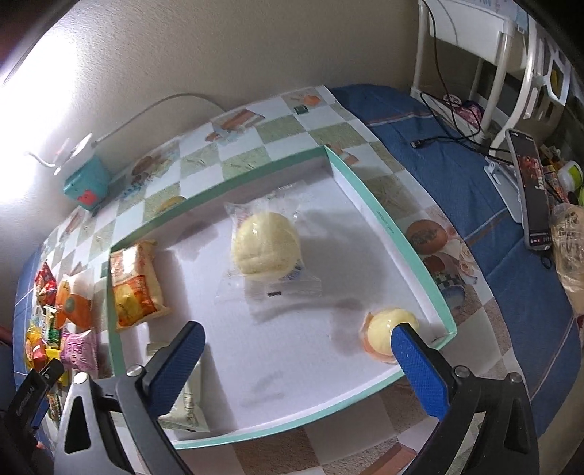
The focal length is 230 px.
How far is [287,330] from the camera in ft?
0.590

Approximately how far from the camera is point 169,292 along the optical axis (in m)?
0.207

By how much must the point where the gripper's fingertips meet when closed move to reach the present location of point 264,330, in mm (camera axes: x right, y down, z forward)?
(-27, 25, 52)

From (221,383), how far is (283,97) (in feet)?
1.432

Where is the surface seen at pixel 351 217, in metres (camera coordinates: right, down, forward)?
(0.056, -0.040, 0.221)

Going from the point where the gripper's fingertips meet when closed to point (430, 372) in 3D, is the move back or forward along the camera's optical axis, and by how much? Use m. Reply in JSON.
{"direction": "back", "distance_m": 0.063}

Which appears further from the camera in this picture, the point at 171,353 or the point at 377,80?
the point at 377,80

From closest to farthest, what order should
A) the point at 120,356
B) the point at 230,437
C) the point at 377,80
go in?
the point at 230,437
the point at 120,356
the point at 377,80

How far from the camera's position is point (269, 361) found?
0.170 meters

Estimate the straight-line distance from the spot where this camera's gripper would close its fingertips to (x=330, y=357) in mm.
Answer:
63

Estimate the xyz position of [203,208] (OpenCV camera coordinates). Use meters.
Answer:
(-0.104, -0.055, 0.235)

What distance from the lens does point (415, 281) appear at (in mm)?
177

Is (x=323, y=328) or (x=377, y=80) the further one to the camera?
(x=377, y=80)

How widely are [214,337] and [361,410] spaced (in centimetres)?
14.0

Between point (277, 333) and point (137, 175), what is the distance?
0.380m

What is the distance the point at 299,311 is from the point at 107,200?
0.418m

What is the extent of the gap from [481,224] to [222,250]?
30.3 centimetres

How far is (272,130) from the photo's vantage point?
30.6cm

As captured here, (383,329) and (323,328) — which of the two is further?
(323,328)

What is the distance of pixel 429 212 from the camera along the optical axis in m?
0.216

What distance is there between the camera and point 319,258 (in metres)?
0.205

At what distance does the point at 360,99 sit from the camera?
340mm

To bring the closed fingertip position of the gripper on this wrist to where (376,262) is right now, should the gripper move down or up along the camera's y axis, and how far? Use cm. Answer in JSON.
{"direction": "up", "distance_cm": 3.2}

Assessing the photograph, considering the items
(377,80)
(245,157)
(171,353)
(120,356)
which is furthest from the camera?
(377,80)

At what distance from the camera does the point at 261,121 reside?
12.62 inches

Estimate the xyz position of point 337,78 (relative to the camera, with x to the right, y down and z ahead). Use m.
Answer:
(0.087, -0.379, 0.359)

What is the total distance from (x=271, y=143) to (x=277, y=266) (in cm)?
21.2
